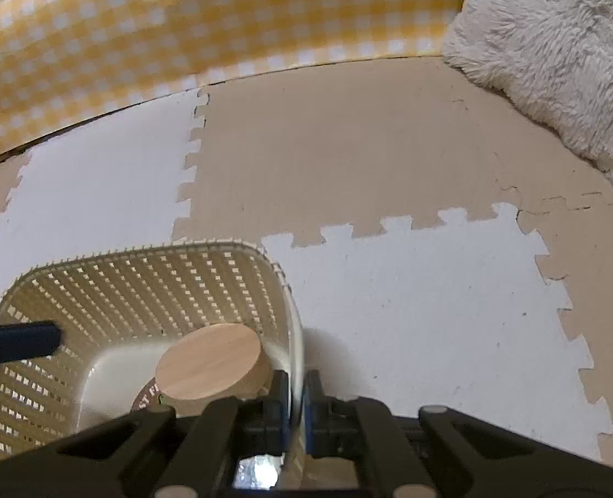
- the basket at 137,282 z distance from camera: 20.8 cm
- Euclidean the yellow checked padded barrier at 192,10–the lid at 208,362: 39.7 cm
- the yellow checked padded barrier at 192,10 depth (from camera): 40.0 cm
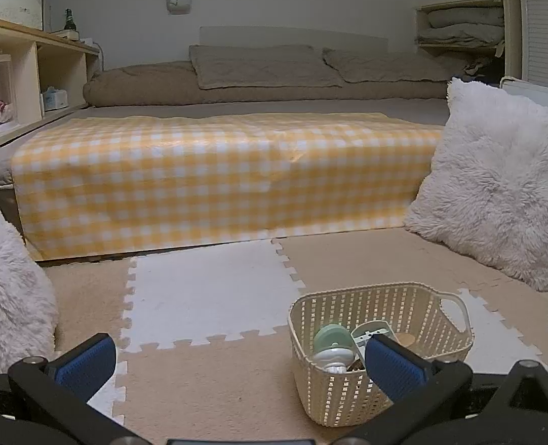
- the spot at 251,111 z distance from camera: 162.1 cm
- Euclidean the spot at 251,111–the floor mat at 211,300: 120.4 cm
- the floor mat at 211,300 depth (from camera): 58.7 cm
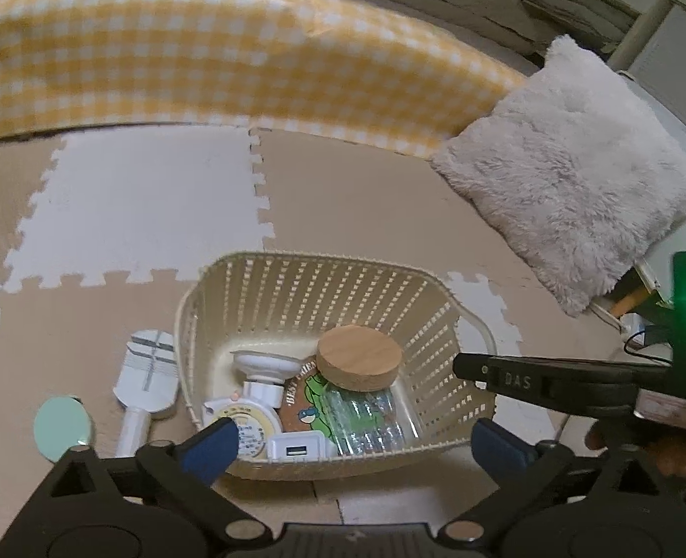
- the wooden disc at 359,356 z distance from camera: 28.2 cm
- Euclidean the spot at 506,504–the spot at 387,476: 23.0 cm
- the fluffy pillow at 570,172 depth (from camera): 45.7 cm
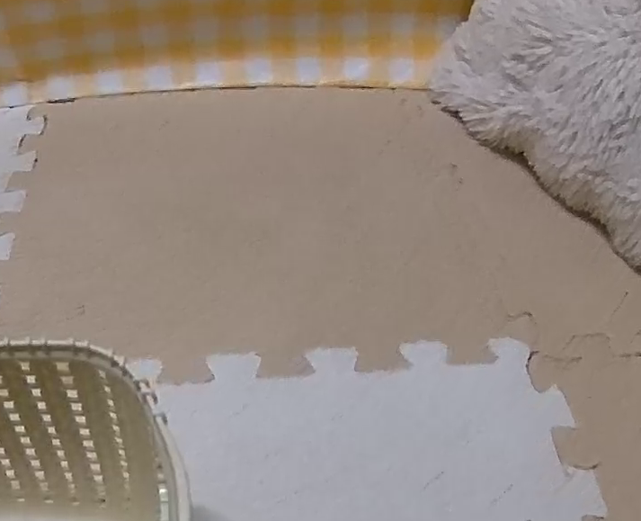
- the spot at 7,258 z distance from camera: 36.4 cm
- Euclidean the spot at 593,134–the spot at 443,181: 11.0 cm
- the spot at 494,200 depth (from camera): 43.7 cm
